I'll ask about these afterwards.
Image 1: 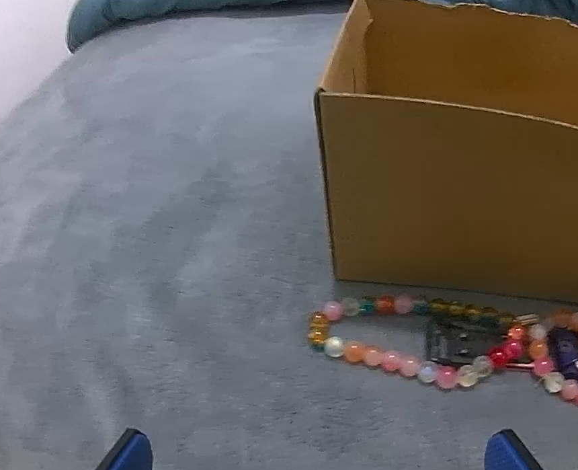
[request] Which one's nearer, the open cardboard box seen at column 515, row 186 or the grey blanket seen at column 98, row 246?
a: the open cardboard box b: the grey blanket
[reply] a
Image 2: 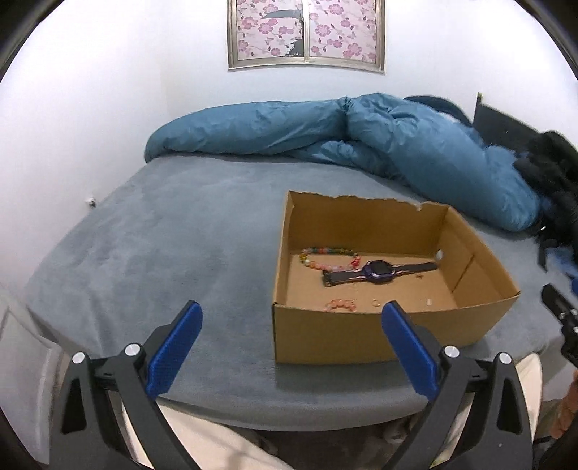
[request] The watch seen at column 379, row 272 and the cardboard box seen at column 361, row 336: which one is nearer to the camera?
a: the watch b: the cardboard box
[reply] b
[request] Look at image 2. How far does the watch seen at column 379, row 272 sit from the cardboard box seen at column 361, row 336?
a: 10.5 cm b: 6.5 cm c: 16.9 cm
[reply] c
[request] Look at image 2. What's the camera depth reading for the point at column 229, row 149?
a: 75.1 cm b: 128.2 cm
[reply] a
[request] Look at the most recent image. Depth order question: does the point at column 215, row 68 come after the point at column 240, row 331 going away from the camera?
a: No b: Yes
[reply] b
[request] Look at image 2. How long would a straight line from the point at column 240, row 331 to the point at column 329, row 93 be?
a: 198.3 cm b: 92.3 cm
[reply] a
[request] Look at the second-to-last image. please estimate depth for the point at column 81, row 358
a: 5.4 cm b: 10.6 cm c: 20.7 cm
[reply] c
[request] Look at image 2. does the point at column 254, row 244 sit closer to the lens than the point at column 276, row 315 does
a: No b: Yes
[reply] a
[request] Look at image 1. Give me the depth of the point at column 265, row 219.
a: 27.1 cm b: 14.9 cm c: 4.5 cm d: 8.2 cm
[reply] a
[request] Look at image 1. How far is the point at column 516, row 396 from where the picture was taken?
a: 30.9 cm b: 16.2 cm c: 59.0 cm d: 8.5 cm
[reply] b
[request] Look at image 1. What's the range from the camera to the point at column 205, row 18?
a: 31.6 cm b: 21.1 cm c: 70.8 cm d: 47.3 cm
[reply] c
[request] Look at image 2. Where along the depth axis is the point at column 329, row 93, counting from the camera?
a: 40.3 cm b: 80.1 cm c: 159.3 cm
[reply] c
